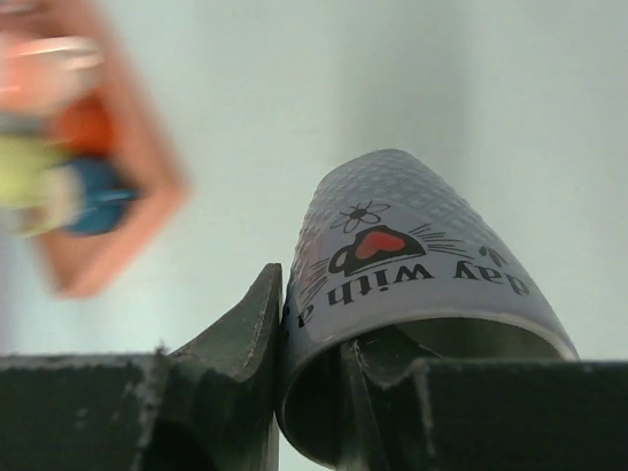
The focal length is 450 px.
Which one is closer up, the spot at pixel column 121, row 205 or the spot at pixel column 626, row 287?
Answer: The spot at pixel column 626, row 287
Let me know the depth of the spot at pixel column 176, row 216.
Answer: 50.2 centimetres
Estimate depth: the spot at pixel column 607, row 249.
Answer: 29.7 centimetres
